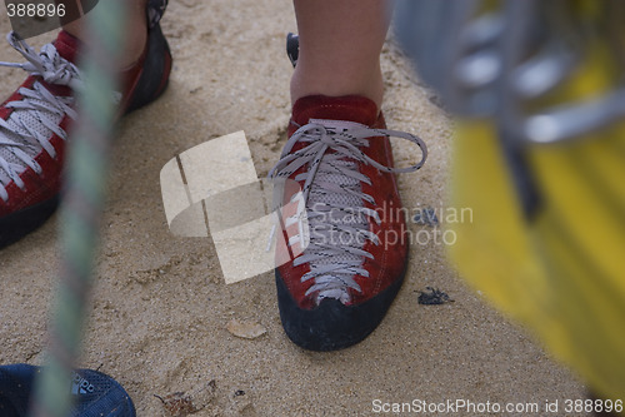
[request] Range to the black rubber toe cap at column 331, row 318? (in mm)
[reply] 748 mm.
